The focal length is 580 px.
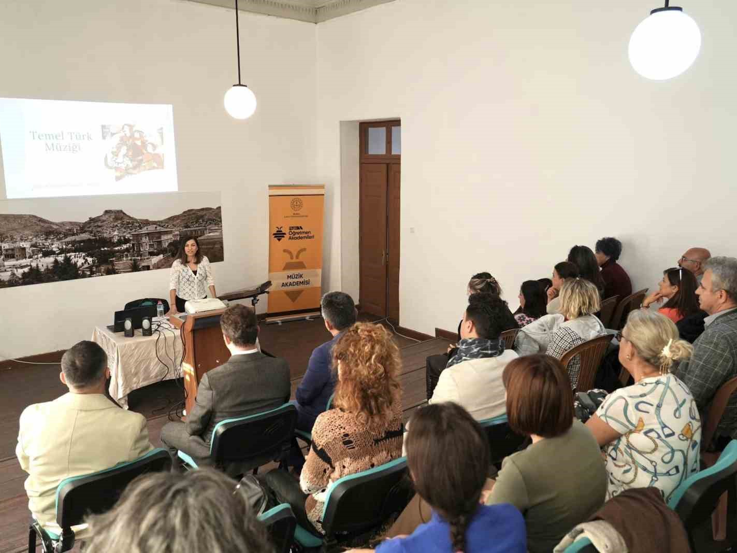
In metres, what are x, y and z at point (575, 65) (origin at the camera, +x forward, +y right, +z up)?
(5.15, 1.83, 1.86)

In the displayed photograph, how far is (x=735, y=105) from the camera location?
4.27 m

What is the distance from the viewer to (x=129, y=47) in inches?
250

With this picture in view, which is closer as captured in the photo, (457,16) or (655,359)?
(655,359)

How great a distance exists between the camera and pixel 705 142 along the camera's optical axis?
14.6ft

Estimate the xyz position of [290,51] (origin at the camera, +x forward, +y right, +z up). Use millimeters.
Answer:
(7638, -1027, 2960)

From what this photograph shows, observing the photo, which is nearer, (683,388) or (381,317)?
(683,388)

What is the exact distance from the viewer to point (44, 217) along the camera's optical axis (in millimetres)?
6017

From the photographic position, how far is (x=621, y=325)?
4744 mm

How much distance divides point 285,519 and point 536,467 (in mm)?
827

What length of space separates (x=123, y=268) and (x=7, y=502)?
11.5 ft

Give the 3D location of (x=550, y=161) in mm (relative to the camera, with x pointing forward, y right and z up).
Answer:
(5453, 1705, 1075)

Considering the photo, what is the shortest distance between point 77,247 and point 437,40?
448cm

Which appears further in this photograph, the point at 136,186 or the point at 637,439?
the point at 136,186

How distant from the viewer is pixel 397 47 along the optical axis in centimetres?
672

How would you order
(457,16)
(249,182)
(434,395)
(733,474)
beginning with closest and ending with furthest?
1. (733,474)
2. (434,395)
3. (457,16)
4. (249,182)

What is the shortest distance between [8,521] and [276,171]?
536cm

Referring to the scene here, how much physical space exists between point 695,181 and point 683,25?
77.5 inches

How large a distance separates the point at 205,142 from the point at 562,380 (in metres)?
6.13

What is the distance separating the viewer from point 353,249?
8.22 metres

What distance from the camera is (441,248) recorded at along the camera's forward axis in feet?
21.8

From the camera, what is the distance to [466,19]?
595 cm

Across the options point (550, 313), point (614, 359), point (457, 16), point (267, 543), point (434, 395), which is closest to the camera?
point (267, 543)
